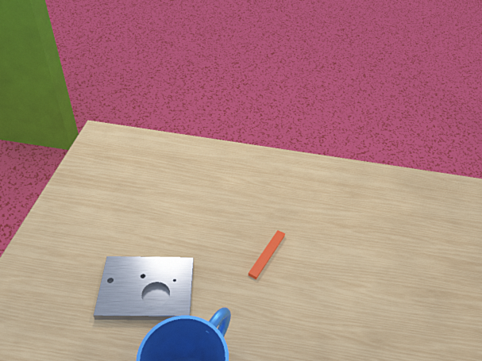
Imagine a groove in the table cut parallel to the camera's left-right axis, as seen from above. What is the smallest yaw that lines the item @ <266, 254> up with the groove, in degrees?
60
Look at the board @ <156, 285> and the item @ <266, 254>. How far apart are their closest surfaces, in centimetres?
6.8
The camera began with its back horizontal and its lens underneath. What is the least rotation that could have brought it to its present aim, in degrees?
45
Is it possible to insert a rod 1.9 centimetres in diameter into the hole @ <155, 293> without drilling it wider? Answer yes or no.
yes
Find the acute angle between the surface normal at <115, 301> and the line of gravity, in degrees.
0
